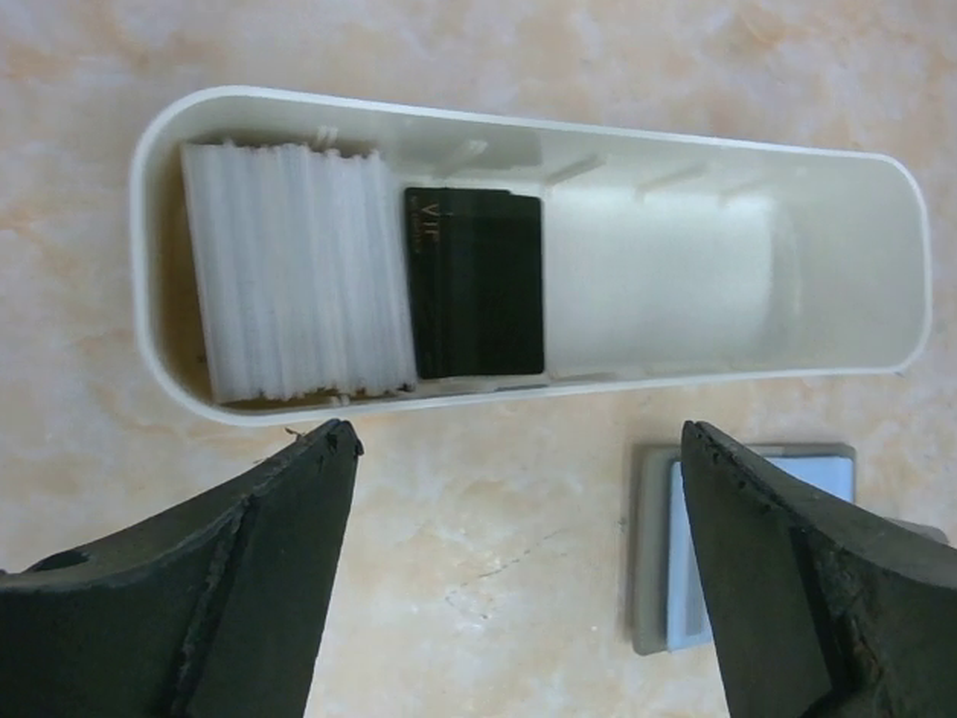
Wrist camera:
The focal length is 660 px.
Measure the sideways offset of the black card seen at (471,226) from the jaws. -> left by 2.1 centimeters
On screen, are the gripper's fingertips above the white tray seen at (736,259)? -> no
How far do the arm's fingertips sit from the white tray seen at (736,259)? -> 26.4 centimeters
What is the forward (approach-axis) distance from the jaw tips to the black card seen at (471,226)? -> 15.9 centimeters
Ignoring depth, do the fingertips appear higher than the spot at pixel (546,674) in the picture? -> yes
